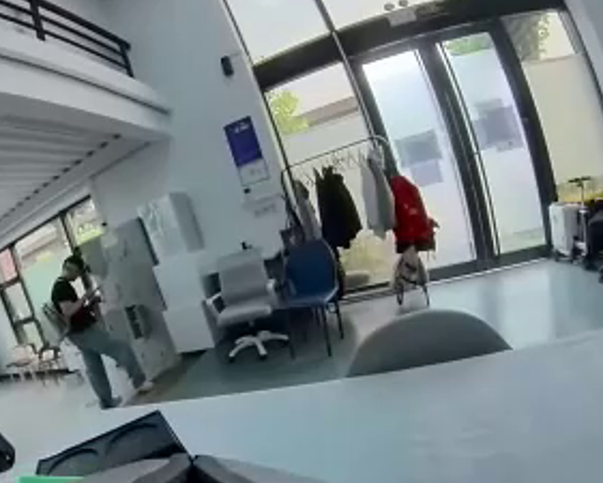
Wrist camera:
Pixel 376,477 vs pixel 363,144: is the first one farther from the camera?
nope
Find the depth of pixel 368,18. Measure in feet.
11.2 feet
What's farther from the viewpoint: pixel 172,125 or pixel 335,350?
pixel 172,125
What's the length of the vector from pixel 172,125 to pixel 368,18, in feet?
8.0 feet
